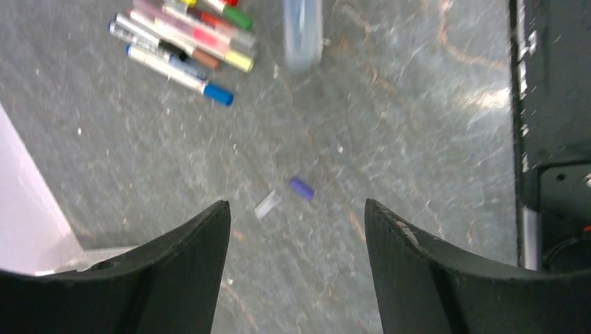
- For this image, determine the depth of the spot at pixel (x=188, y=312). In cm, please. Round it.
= 9
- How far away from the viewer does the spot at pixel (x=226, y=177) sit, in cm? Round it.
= 39
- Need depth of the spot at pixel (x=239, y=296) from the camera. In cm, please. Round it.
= 48
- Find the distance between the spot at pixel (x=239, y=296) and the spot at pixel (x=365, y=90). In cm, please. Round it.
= 37
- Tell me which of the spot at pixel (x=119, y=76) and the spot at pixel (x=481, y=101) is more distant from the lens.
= spot at pixel (x=119, y=76)
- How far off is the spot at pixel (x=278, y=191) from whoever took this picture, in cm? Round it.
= 38
